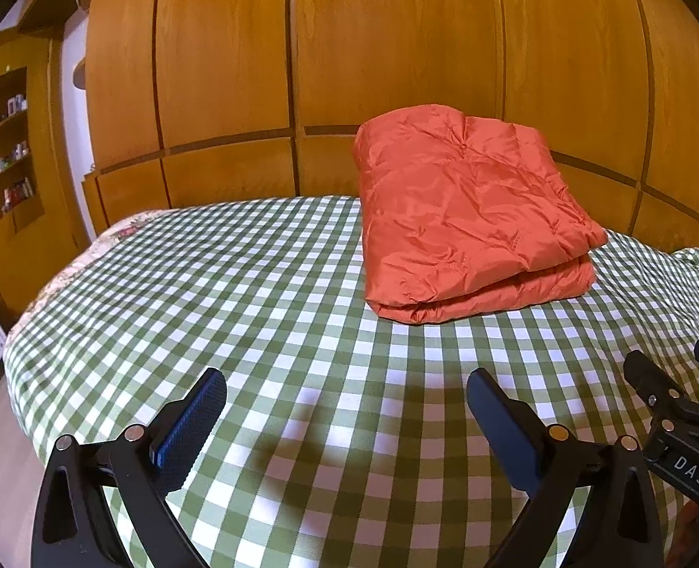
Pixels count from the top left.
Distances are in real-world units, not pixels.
### Please compute the straight-line distance between the spot at pixel 279,125 and the spot at pixel 329,189.
17.1 cm.

### Taking 60 cm as the threshold, is the spot at pixel 424,66 beyond it from the camera? Write 1 for yes and 0 for no.
0

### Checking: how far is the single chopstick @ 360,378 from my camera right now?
No single chopstick visible.

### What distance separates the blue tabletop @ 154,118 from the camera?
Can't see any blue tabletop.

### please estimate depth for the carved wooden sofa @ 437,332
Not in frame.

